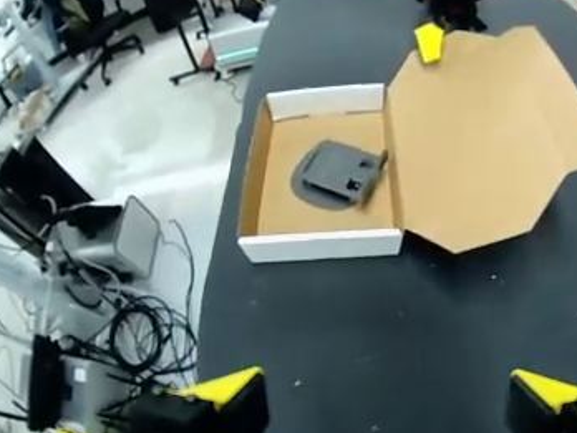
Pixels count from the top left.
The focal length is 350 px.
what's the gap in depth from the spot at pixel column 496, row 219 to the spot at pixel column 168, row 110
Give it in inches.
66.0 in
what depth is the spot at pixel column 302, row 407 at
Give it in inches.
10.1 in
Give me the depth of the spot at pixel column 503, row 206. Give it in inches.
8.7 in
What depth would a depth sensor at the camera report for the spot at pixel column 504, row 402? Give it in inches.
8.3 in
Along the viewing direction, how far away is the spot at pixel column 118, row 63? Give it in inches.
102.8 in
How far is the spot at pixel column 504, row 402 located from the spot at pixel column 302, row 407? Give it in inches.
6.7 in
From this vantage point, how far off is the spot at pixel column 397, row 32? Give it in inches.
20.0 in
